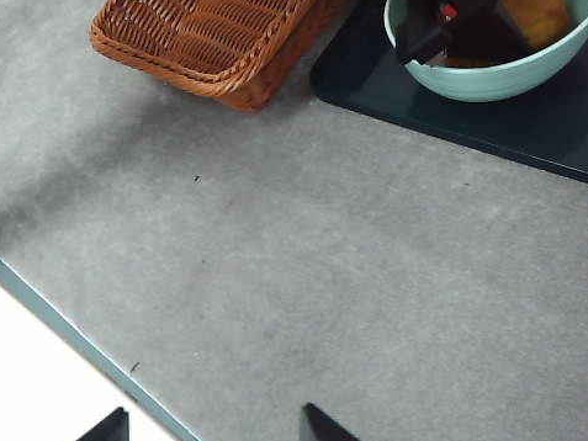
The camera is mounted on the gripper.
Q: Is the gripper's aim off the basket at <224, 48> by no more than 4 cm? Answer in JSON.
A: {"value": false}
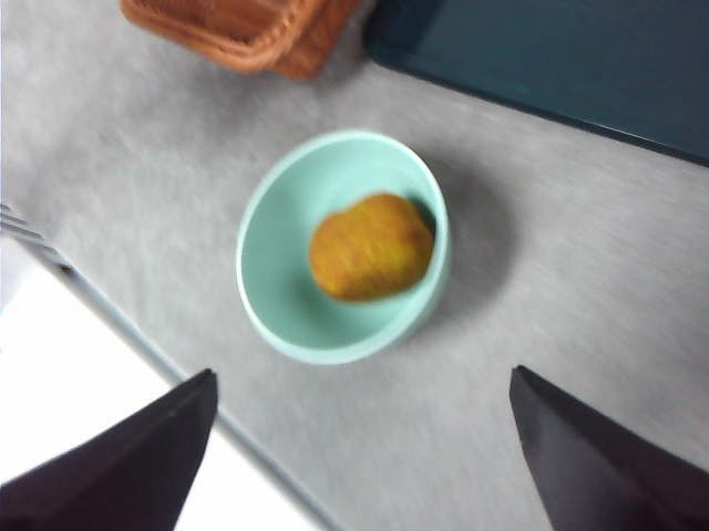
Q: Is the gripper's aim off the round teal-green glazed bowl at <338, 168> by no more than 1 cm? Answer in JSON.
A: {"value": false}
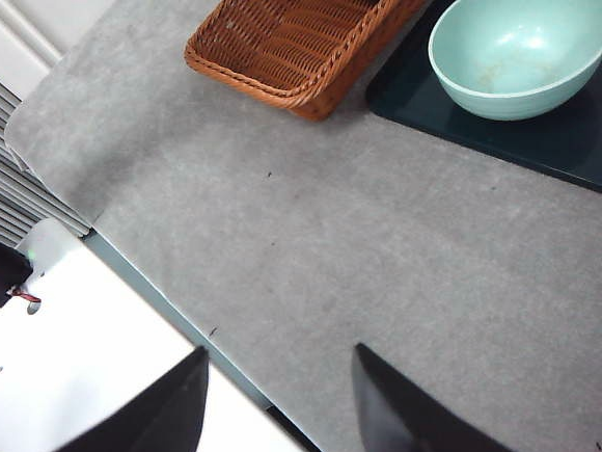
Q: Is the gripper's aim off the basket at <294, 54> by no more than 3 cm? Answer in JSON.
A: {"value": false}
